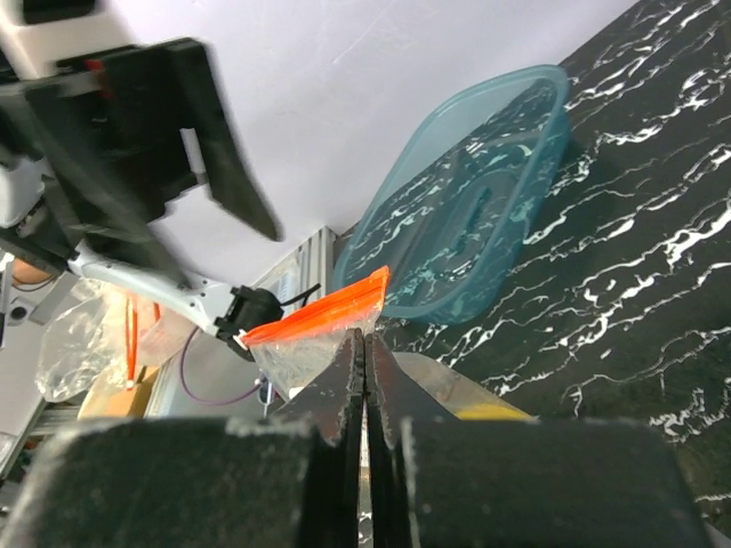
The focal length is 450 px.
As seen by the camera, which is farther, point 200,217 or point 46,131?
point 200,217

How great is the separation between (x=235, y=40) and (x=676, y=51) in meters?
0.585

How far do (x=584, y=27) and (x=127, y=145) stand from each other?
682 mm

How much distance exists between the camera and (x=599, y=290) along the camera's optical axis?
1.349 ft

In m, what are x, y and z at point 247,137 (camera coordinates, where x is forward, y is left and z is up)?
(0.770, 0.212, 0.244)

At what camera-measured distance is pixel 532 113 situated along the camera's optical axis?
61.0 cm

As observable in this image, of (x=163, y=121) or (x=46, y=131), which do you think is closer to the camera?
(x=46, y=131)

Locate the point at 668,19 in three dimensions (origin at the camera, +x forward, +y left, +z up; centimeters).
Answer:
(54.8, -37.0, 32.1)

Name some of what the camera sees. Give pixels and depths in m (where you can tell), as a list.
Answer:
- strip [320,314]
- tub [480,194]: 0.593 m

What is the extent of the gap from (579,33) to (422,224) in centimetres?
37.0

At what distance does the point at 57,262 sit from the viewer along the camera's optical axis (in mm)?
499

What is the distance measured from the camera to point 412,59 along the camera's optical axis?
0.702 m

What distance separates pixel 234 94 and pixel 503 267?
0.522 m

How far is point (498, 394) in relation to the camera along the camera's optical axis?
424 millimetres

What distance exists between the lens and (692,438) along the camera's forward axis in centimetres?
30.2

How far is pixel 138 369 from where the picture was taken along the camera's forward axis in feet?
3.416

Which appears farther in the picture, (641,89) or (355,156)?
(355,156)

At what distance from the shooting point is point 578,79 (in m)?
0.605
